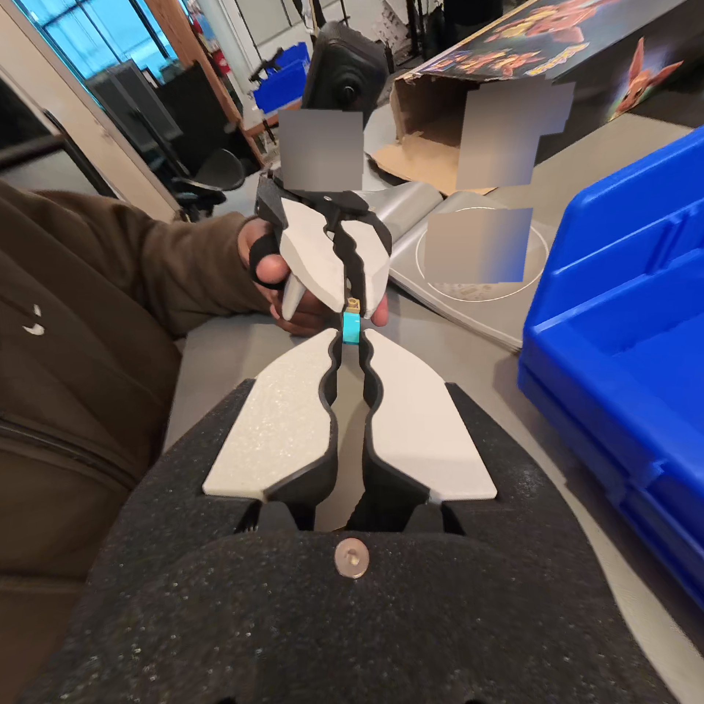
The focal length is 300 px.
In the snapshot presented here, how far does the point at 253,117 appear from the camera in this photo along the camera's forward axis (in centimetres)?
160.1

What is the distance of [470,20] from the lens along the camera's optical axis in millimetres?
1694

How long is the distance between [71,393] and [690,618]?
1.167ft

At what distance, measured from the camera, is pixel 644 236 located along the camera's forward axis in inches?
4.34

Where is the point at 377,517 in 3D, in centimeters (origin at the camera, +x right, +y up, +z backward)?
(1.6, -10.0, -17.8)

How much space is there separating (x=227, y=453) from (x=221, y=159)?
22.22 inches

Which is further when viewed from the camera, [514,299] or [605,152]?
[605,152]

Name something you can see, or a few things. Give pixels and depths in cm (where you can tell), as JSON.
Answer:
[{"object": "worktop", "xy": [228, 354], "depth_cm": 32.2}, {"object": "open booklet", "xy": [430, 243]}, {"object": "blue bin", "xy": [617, 343], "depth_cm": 15.0}, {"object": "grey counter", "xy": [438, 343], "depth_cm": 23.7}, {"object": "turquoise brick", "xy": [351, 327], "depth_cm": 13.9}, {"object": "torn cardboard box", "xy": [427, 114], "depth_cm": 48.0}]

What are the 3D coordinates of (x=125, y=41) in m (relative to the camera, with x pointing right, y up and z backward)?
(-3.508, 4.811, -4.583)

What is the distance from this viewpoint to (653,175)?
0.308 ft

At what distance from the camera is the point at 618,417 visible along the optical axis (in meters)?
0.102

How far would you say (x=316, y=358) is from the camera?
0.346ft

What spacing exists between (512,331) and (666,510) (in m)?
0.136

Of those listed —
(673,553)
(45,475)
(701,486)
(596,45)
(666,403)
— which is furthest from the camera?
(596,45)

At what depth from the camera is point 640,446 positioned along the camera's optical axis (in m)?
0.097

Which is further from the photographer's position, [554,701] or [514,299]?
[514,299]

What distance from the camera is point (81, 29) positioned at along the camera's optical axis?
4.249 meters

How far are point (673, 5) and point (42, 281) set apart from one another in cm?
60.4
